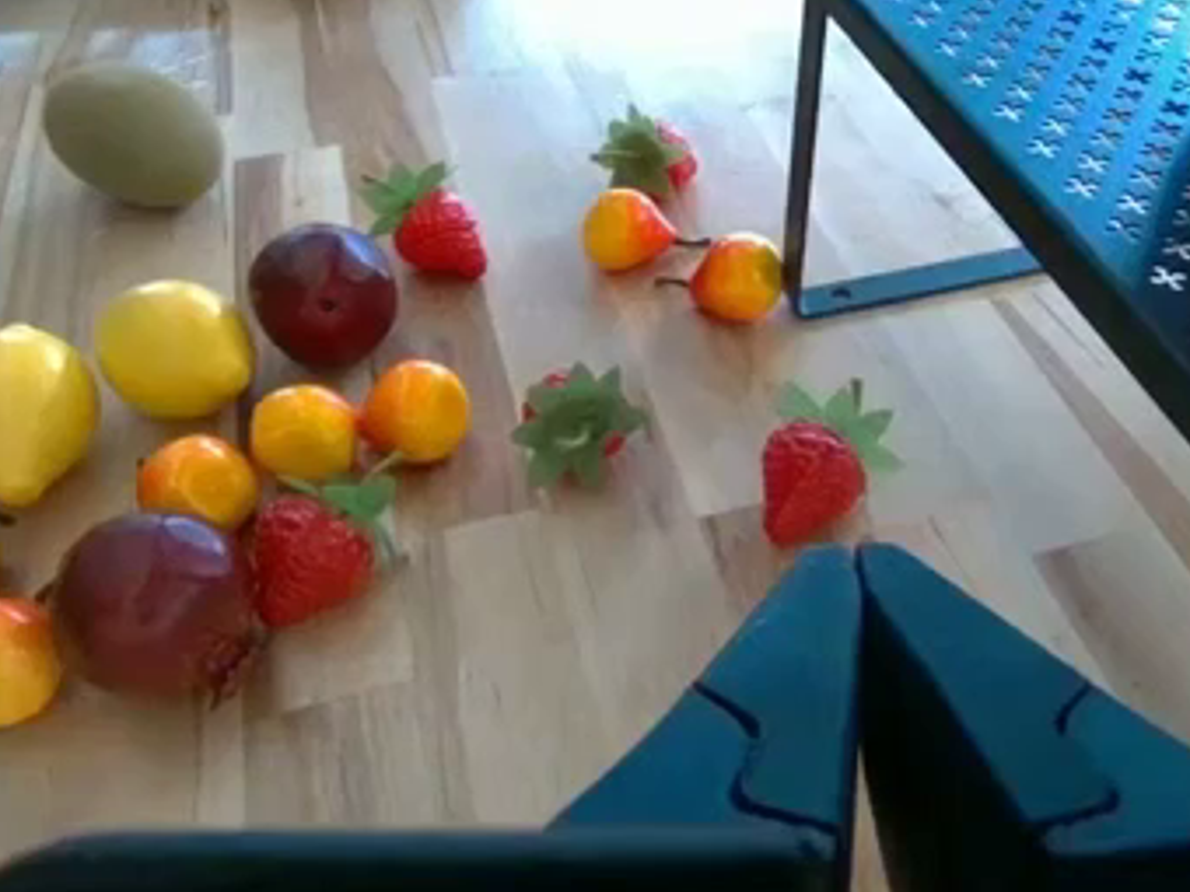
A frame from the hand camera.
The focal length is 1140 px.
The lemon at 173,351: which way does the strawberry at 820,452 have to move to get there, right or left?
left

Is the lemon too broad to fit between fingers with a 3 cm opening?
yes

